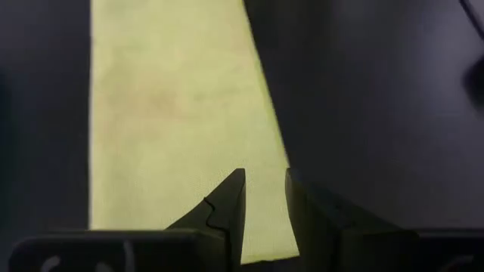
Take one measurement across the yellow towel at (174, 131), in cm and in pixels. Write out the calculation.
Actual span ≈ 16.0 cm
Edges: (91, 131), (277, 131)
Apparent span = 277 - 91 = 186 px
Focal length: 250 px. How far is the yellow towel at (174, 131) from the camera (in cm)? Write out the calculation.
Distance from the camera = focal length × actual span / apparent span = 250 × 16.0 / 186 = 21.5 cm
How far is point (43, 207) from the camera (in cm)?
18.8
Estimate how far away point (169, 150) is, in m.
0.202
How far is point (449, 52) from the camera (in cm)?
23.7
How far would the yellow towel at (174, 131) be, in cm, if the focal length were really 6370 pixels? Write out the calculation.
Distance from the camera = focal length × actual span / apparent span = 6370 × 16.0 / 186 = 548.0 cm
